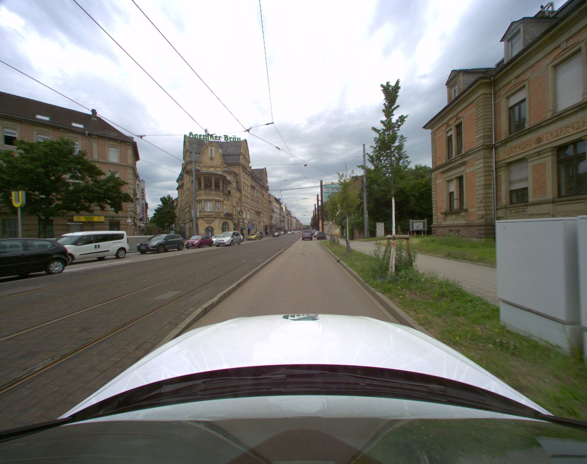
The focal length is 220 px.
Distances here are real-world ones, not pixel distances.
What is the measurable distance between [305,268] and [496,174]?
1489 cm

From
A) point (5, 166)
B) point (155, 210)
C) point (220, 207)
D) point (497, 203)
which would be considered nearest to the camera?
point (497, 203)

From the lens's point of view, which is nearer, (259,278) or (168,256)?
(259,278)

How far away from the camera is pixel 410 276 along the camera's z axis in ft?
18.7

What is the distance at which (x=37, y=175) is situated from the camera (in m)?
20.4

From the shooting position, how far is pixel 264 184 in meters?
19.2

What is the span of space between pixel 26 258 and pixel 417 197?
34005 mm

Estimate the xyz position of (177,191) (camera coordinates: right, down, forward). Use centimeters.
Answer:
(-3766, -1224, 6896)

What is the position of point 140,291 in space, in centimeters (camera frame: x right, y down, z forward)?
(-398, 153, 558)

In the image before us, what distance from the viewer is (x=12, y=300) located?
5.10 meters

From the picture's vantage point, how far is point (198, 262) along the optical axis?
10755mm

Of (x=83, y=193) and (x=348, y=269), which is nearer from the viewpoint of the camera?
(x=348, y=269)

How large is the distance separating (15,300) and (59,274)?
3.74 meters

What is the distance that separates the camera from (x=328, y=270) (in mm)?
8819

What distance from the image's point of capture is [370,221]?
98.3 ft

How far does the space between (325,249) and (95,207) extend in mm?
33508

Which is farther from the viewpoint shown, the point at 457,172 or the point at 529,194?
the point at 457,172

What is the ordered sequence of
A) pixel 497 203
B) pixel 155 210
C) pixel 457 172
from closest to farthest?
1. pixel 497 203
2. pixel 457 172
3. pixel 155 210

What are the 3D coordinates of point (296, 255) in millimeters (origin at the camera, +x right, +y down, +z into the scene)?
(-98, 1614, 14571)

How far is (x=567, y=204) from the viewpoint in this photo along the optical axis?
423 inches

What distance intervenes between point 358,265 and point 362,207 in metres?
24.2

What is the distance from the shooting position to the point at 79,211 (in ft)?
82.3

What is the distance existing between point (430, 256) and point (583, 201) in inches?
276
